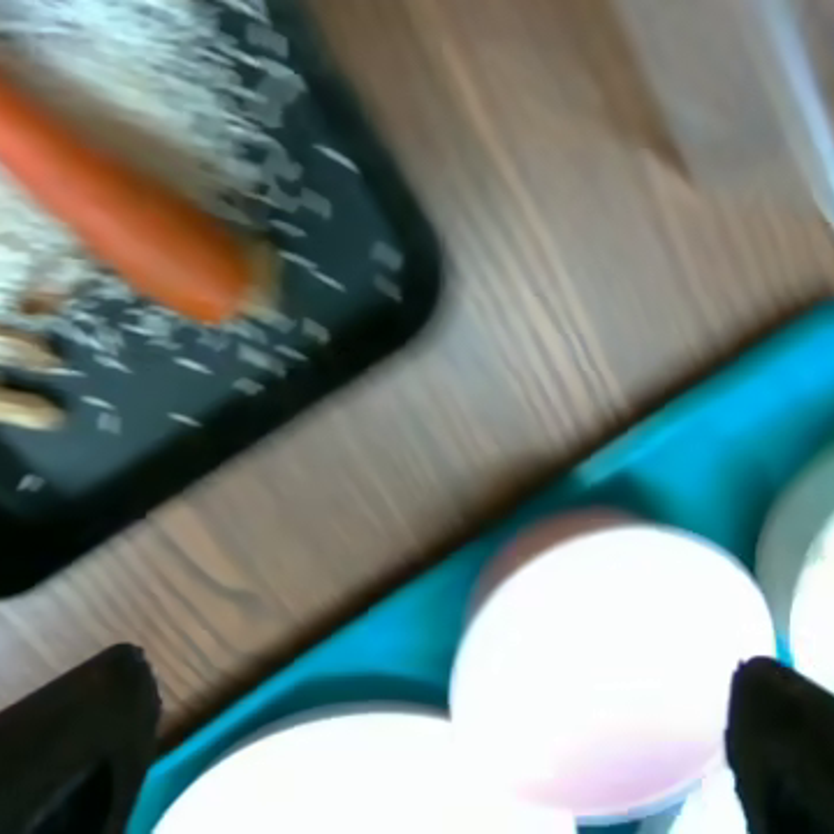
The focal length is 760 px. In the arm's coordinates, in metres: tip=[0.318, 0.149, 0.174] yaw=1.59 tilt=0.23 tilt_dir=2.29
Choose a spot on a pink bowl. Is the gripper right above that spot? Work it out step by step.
Pink bowl: pixel (615, 661)
Where the gripper would land: (353, 361)
Error right in the picture ≈ 0.091 m
Error up in the picture ≈ -0.107 m
Picture right, in the arm's axes = (cos(yaw), sin(yaw)) = (cos(1.59), sin(1.59)) = (-0.019, 1.000)
Picture up, in the arm's axes = (-sin(yaw), cos(yaw)) = (-1.000, -0.019)
Move = error right · picture right + error up · picture up = 0.091 · (-0.019, 1.000) + (-0.107) · (-1.000, -0.019) = (0.105, 0.093) m
New position = tip + move = (0.318, 0.149) + (0.105, 0.093) = (0.423, 0.242) m
Length of the move = √(0.105² + 0.093²) = 0.140 m
Lined up (within 0.02 m)? 0.140 ≥ 0.02, so no
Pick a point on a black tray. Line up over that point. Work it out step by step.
Black tray: pixel (165, 441)
Where the gripper would land: (353, 361)
Error right in the picture ≈ -0.066 m
Error up in the picture ≈ -0.027 m
Picture right, in the arm's axes = (cos(yaw), sin(yaw)) = (cos(1.59), sin(1.59)) = (-0.019, 1.000)
Picture up, in the arm's axes = (-sin(yaw), cos(yaw)) = (-1.000, -0.019)
Move = error right · picture right + error up · picture up = -0.066 · (-0.019, 1.000) + (-0.027) · (-1.000, -0.019) = (0.028, -0.065) m
New position = tip + move = (0.318, 0.149) + (0.028, -0.065) = (0.346, 0.084) m
Length of the move = √(0.028² + (-0.065)²) = 0.071 m
Lined up already (within 0.02 m)? 0.071 ≥ 0.02, so no
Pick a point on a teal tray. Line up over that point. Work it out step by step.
Teal tray: pixel (719, 441)
Where the gripper would land: (353, 361)
Error right in the picture ≈ 0.143 m
Error up in the picture ≈ -0.037 m
Picture right, in the arm's axes = (cos(yaw), sin(yaw)) = (cos(1.59), sin(1.59)) = (-0.019, 1.000)
Picture up, in the arm's axes = (-sin(yaw), cos(yaw)) = (-1.000, -0.019)
Move = error right · picture right + error up · picture up = 0.143 · (-0.019, 1.000) + (-0.037) · (-1.000, -0.019) = (0.034, 0.144) m
New position = tip + move = (0.318, 0.149) + (0.034, 0.144) = (0.352, 0.293) m
Length of the move = √(0.034² + 0.144²) = 0.148 m
Lined up already (within 0.02 m)? 0.148 ≥ 0.02, so no
